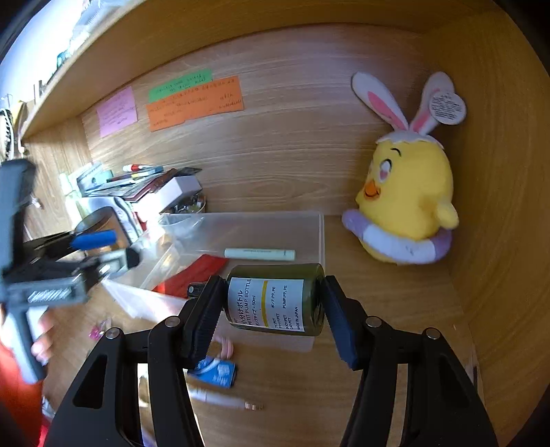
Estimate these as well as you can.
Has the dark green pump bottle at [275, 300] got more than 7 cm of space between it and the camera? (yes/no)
yes

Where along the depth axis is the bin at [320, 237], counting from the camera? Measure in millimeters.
227 mm or so.

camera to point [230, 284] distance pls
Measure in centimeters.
Maybe 11.0 cm.

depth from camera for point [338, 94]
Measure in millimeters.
It's roughly 271 mm from the lens.

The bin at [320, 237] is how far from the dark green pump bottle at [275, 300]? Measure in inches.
Around 5.5 in, point to point.

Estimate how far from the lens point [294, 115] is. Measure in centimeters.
I'd say 30.7 cm.

